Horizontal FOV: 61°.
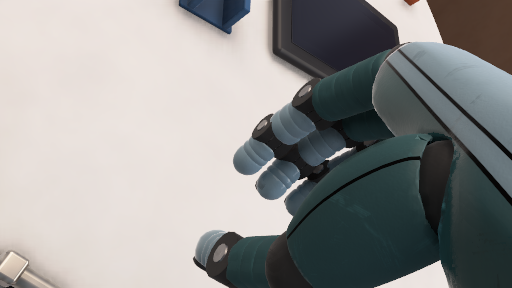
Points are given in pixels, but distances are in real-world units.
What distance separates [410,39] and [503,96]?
28.80 inches

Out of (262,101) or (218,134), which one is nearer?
(218,134)

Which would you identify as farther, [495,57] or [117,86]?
[495,57]

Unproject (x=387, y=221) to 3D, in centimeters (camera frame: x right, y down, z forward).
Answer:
(2.3, 1.4, 7.8)

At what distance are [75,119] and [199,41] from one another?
0.15 m

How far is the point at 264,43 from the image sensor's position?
1.538ft

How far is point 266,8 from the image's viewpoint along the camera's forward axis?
0.49 meters

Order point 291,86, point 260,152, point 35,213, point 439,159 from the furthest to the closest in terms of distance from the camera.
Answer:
point 291,86 → point 35,213 → point 260,152 → point 439,159

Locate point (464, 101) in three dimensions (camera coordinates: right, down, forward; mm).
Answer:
(39, -8, 81)

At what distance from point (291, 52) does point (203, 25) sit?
0.354 feet

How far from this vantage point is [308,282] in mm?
93

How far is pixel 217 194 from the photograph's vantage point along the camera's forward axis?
361mm

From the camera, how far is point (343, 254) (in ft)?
0.28

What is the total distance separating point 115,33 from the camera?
34.3 cm

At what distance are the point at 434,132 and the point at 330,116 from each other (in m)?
0.06

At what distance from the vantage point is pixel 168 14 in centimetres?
38.7

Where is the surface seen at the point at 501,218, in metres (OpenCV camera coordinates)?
(0.034, 0.010, 0.061)

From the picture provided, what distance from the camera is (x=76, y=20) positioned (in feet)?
1.06

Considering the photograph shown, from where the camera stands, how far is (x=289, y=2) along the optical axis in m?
0.50

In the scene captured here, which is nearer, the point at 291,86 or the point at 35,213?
the point at 35,213

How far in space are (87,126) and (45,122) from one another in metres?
0.03

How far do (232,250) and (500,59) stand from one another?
2315mm

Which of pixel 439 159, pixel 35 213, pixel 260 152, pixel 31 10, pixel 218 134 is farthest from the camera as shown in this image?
pixel 218 134
